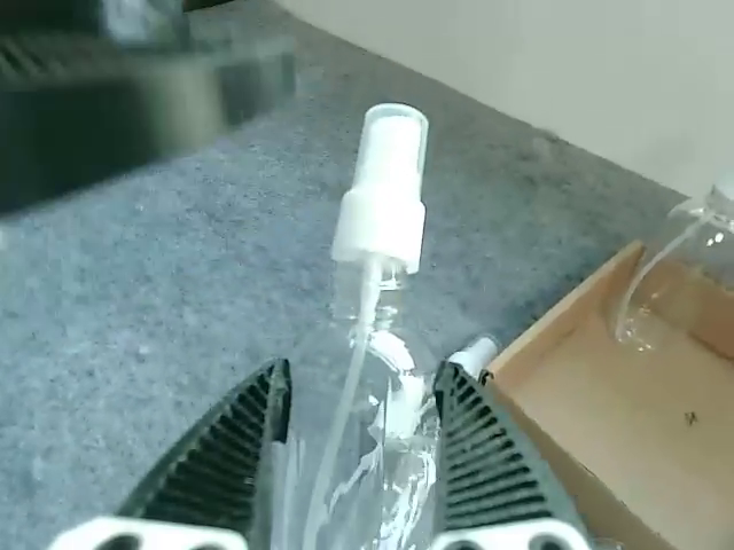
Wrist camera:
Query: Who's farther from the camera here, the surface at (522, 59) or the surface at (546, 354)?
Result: The surface at (522, 59)
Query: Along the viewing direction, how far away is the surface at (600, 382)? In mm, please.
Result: About 293 millimetres
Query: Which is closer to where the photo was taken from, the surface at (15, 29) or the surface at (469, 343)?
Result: The surface at (15, 29)
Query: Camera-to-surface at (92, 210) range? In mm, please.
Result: About 372 millimetres
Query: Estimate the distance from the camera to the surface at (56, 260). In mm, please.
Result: About 335 millimetres
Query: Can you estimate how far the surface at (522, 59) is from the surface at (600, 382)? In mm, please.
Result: About 303 millimetres
